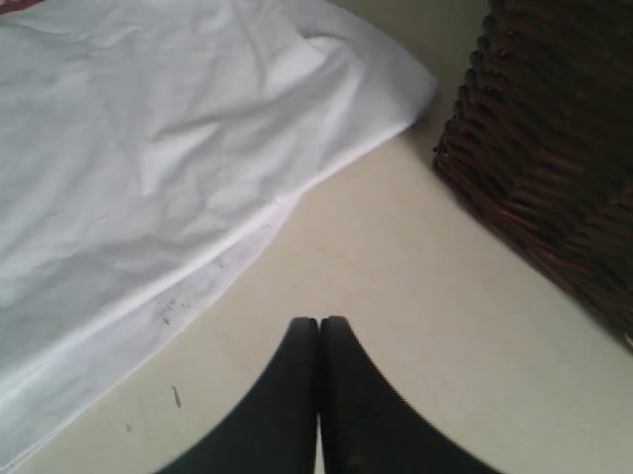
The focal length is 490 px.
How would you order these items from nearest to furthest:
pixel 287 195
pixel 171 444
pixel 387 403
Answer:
pixel 387 403, pixel 171 444, pixel 287 195

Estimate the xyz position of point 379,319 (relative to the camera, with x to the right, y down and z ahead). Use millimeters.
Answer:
(43, 68, 327)

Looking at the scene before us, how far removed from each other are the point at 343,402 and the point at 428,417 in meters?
0.25

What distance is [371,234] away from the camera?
0.35m

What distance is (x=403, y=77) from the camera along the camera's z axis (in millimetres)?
408

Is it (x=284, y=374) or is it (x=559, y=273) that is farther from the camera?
(x=559, y=273)

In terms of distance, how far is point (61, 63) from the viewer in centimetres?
41.1

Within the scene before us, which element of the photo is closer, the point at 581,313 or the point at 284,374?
the point at 284,374

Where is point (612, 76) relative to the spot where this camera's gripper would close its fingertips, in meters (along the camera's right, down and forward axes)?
(0.121, -0.089, 0.079)

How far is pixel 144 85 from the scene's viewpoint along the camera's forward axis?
1.317 ft

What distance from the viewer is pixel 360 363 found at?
0.09 m

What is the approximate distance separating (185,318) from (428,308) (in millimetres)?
164

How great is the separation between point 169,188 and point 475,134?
21.6 centimetres

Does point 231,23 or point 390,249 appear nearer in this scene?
point 390,249

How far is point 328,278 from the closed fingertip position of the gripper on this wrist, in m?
0.22

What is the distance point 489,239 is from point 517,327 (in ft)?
0.21

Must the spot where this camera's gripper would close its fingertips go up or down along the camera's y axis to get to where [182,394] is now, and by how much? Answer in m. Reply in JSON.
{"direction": "down", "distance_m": 0.079}

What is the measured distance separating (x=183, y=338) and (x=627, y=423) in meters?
0.28

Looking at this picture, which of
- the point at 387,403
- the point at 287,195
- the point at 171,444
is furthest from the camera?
the point at 287,195

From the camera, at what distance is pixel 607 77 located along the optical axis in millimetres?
201

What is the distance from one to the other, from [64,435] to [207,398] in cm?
8.6

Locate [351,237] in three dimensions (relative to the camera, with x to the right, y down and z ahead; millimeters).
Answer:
(27, 14, 352)

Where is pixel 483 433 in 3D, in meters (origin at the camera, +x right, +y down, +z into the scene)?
(0.102, 0.130, 0.299)

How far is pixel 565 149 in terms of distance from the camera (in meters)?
0.24

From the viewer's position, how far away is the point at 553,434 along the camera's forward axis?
0.30 m

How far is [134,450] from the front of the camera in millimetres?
295

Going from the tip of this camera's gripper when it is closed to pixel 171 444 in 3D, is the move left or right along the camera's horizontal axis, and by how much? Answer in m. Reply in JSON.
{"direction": "left", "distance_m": 0.086}
